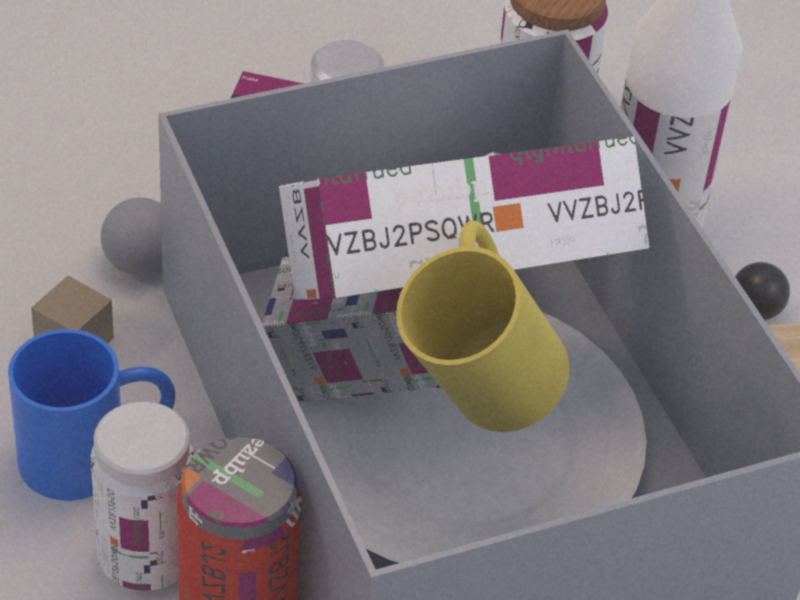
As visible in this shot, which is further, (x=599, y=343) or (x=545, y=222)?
(x=599, y=343)

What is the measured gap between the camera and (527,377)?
1276 millimetres

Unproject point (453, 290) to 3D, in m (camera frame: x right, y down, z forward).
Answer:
(0.033, -0.006, 1.305)

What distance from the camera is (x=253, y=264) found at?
1552 mm

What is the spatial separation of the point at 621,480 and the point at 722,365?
10.7 centimetres

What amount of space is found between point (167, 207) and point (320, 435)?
0.188 metres

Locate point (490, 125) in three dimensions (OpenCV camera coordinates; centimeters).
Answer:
(6.5, -12.6, 154.2)

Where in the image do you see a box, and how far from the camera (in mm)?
(438, 200), 1332 mm

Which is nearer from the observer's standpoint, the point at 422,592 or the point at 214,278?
the point at 422,592

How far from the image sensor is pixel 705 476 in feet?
4.752

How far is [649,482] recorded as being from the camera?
1443mm

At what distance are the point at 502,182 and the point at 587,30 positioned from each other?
25.8 centimetres

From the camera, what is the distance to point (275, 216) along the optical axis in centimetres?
152.5

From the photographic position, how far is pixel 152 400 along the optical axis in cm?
147.0

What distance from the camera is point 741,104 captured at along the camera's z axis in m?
1.725

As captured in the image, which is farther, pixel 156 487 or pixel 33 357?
pixel 33 357

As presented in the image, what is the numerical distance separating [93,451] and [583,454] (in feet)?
1.123

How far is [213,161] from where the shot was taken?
4.804ft
